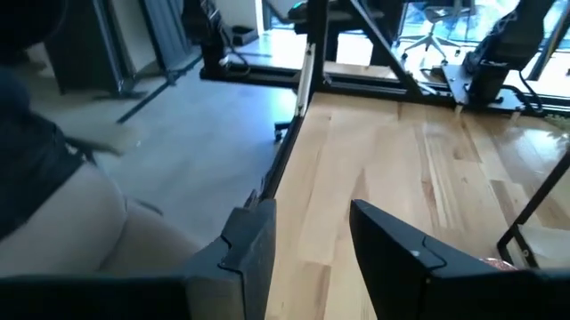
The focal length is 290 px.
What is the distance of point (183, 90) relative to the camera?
2.405 meters

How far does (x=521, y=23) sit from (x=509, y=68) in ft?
0.257

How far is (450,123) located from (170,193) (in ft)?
4.479

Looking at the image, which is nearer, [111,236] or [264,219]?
[264,219]

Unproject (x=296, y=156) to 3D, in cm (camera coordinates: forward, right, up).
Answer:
(48.8, 1.0, 0.4)

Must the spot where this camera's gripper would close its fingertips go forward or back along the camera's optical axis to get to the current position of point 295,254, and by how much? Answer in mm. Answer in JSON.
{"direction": "forward", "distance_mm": 238}

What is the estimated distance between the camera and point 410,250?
66 millimetres

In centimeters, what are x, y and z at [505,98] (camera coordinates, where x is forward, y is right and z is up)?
(59.9, 45.2, 12.8)

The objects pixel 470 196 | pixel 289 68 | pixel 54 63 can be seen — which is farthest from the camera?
pixel 54 63

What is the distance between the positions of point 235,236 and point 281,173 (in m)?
0.381

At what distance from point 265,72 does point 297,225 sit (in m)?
0.450

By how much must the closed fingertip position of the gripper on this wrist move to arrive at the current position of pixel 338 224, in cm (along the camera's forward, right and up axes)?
(27.2, 5.4, -6.8)

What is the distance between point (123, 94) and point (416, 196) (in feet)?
8.211

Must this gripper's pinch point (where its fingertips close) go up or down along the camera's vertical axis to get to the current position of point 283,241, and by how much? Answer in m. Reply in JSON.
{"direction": "down", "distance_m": 0.085}

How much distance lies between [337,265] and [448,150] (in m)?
0.310

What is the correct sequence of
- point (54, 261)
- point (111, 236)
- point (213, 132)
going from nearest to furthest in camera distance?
point (54, 261), point (111, 236), point (213, 132)

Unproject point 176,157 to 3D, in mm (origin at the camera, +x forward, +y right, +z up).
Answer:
(1736, -688, 7)

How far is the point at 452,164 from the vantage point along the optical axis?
1.562 ft

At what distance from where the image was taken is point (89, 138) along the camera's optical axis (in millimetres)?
685

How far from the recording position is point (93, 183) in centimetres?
55.2

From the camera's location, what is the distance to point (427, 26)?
10.365 ft

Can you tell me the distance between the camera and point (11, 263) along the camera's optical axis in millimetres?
417

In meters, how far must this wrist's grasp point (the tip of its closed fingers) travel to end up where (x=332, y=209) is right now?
0.300

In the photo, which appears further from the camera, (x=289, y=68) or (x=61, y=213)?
(x=289, y=68)

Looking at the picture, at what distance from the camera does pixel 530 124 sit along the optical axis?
22.12 inches

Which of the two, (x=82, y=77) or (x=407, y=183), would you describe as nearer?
(x=407, y=183)

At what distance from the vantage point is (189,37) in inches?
25.63
